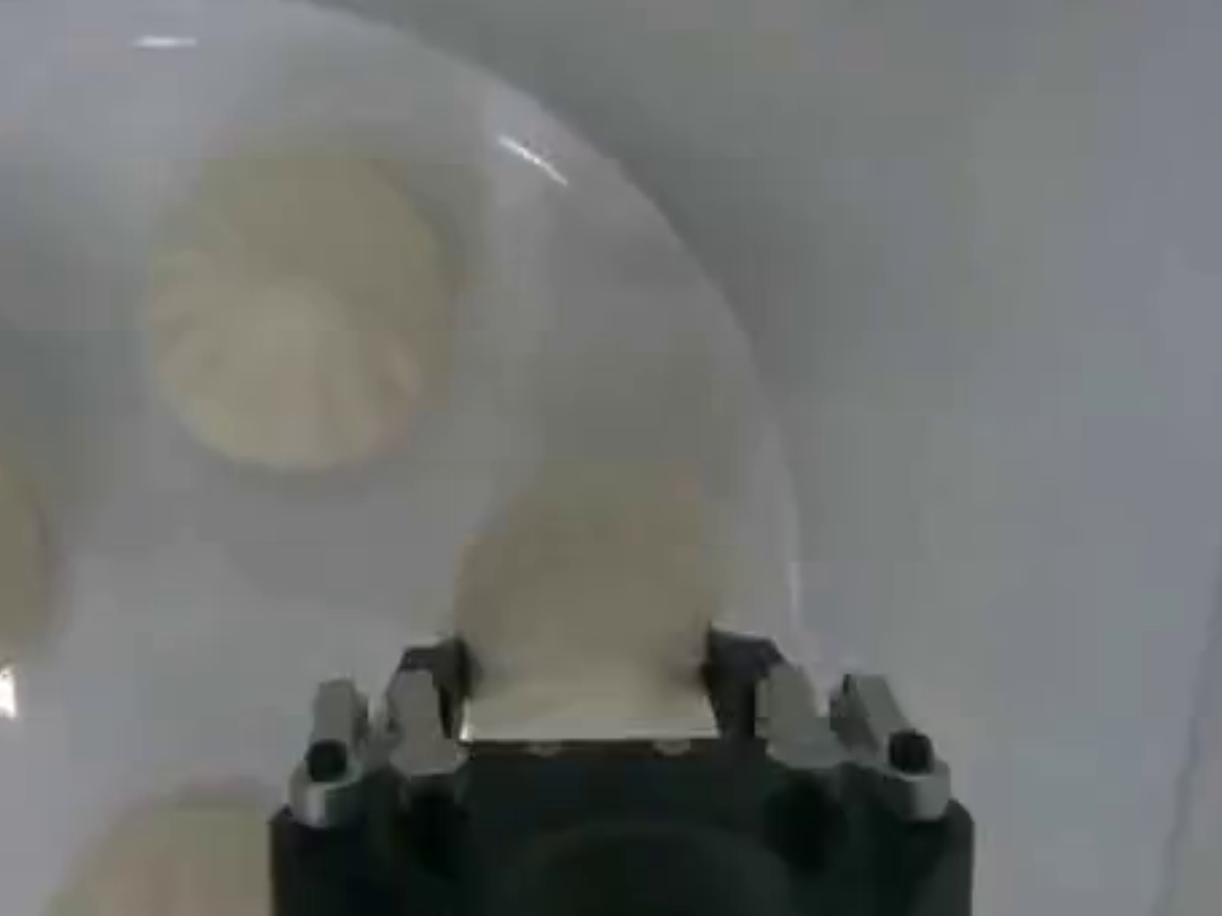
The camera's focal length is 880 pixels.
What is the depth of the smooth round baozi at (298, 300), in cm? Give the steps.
Physical size ≈ 7.8 cm
Edge pixels: (298, 157), (298, 468)
Size in pixels = 468 - 157 = 311 px
Depth = focal length · physical size / size in pixels = 880 · 7.8 / 311 = 22.1 cm
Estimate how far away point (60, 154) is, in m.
0.201
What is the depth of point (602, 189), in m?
0.238
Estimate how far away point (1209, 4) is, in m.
0.314
